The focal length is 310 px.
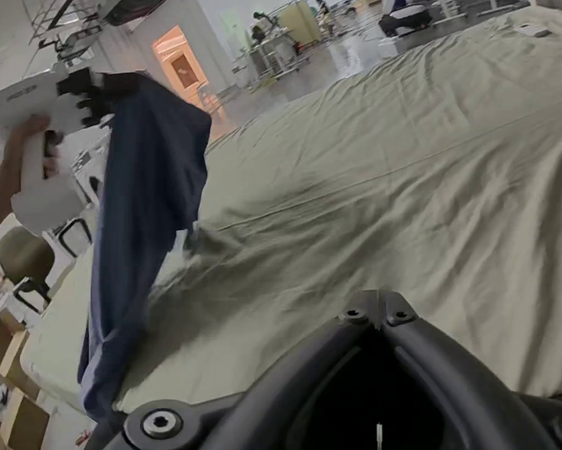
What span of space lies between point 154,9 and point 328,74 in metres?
5.586

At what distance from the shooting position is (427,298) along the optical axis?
10.92 inches

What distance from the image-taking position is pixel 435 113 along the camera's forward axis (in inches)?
20.25

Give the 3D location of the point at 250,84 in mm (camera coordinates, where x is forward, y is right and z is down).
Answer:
(6472, -797, -2983)

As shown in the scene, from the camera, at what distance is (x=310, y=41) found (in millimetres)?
6347

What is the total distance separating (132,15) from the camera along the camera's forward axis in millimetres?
5932

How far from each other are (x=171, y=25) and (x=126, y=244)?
8039 mm

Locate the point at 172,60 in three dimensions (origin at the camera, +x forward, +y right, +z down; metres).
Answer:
(6.998, -2.977, -3.852)

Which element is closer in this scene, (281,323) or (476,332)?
(476,332)

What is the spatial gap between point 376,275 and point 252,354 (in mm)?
171

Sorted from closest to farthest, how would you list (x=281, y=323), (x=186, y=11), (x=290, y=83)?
(x=281, y=323), (x=290, y=83), (x=186, y=11)

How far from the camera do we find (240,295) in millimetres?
452

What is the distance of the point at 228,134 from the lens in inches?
52.31

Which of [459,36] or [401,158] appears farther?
[459,36]

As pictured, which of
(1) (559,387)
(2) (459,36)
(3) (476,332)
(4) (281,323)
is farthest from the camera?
(2) (459,36)

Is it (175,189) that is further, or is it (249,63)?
(249,63)

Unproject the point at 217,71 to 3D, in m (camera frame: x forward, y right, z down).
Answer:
(6.872, -1.700, -3.498)

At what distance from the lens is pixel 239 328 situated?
1.317 feet

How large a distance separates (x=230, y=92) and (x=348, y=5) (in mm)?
3382

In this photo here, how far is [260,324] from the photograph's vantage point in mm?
387

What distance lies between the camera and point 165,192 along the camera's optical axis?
1.578 ft

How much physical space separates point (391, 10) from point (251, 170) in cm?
392.0

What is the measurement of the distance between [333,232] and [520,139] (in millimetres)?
300
